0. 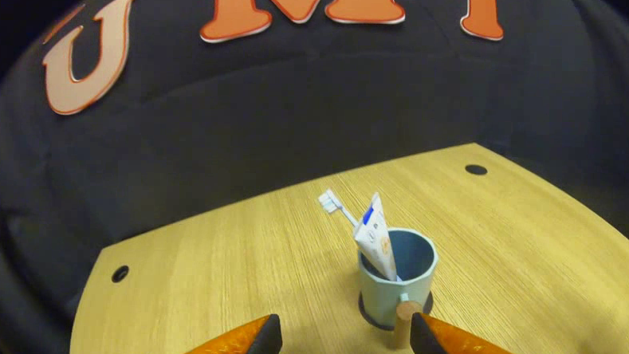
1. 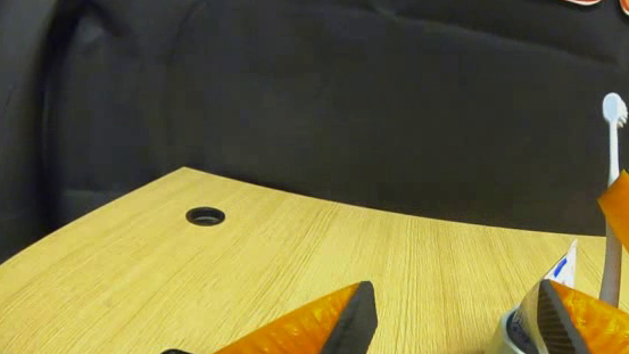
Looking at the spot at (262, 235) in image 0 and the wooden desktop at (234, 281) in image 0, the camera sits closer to the wooden desktop at (234, 281) in image 0.
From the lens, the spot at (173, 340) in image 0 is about 25.2 cm away.
